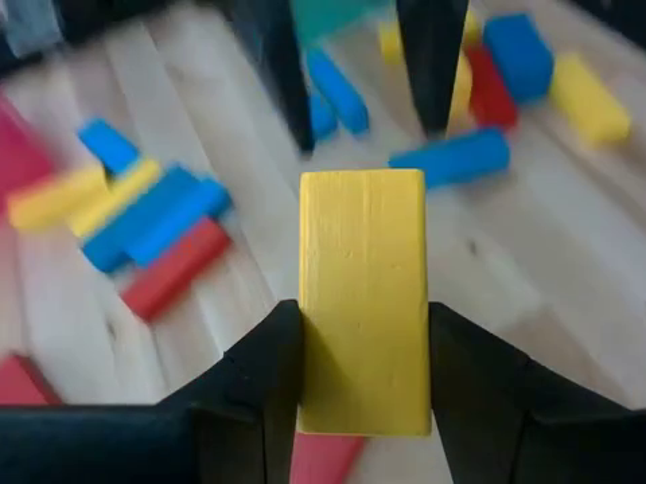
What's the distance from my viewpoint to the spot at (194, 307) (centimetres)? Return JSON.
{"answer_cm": 27.6}
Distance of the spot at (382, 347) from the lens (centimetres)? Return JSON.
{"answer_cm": 9.5}
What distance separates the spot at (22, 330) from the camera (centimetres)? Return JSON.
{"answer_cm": 28.9}
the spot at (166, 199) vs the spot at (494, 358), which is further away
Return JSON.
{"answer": "spot at (166, 199)"}
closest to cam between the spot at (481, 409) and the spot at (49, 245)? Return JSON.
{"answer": "spot at (481, 409)"}
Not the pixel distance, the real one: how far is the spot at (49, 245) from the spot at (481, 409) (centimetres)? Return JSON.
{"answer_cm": 34.0}
